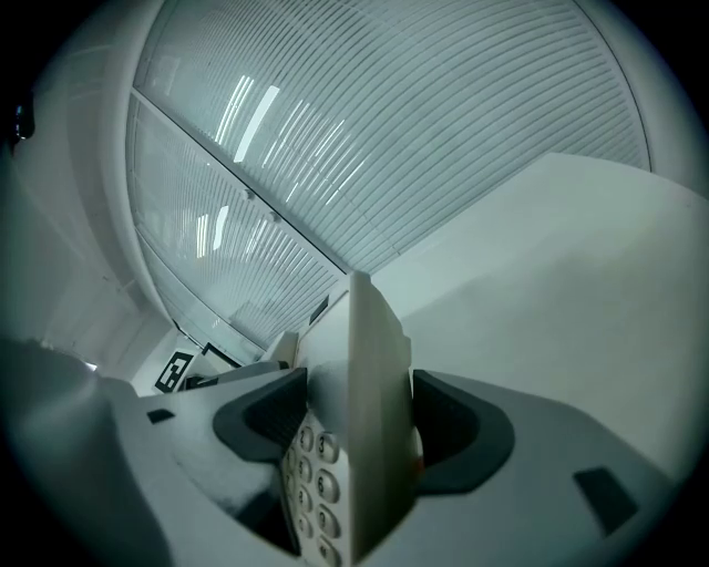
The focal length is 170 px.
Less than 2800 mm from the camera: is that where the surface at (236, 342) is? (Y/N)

Y

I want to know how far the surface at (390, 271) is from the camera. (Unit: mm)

445 mm from the camera.

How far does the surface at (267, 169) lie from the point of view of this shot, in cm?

Maybe 39.0 cm.

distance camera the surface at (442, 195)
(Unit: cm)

Close to 33.9 cm.

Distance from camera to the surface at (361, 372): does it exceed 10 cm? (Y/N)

N

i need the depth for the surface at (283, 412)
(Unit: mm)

I'd say 73 mm.

